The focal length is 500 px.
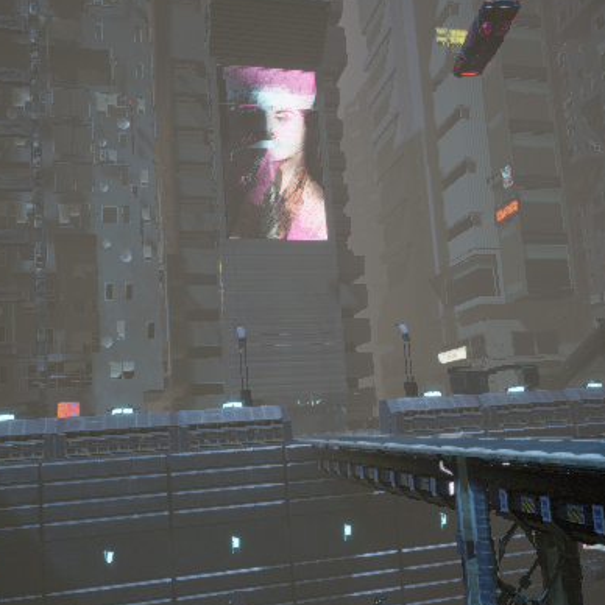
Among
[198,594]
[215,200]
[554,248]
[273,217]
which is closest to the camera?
[198,594]

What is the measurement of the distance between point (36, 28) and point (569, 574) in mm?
45869

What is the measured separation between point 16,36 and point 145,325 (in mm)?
24166

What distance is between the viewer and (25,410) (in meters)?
32.9

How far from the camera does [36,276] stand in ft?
110

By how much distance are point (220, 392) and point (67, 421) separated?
1692 cm

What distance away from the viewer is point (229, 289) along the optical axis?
125ft

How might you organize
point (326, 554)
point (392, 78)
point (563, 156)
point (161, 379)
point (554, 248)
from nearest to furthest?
point (326, 554), point (161, 379), point (554, 248), point (563, 156), point (392, 78)

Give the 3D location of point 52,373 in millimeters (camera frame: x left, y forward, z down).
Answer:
(18635, 34977, 5304)

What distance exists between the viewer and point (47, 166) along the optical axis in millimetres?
37835

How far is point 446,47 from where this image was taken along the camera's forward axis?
62.5m

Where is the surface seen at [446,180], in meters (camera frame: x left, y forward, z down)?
(-16.04, 61.91, -13.33)

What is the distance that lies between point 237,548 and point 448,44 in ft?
190

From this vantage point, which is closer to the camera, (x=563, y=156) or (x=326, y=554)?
(x=326, y=554)

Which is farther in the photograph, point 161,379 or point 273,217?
point 273,217

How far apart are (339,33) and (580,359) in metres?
35.5

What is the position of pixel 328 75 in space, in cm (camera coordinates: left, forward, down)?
(-194, 4952, -2003)

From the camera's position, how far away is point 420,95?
67607mm

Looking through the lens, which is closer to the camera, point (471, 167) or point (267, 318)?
point (267, 318)

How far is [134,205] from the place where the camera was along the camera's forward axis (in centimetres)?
3908

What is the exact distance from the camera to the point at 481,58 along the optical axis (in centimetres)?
3022

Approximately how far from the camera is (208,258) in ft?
136

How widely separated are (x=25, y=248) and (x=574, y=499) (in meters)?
37.2
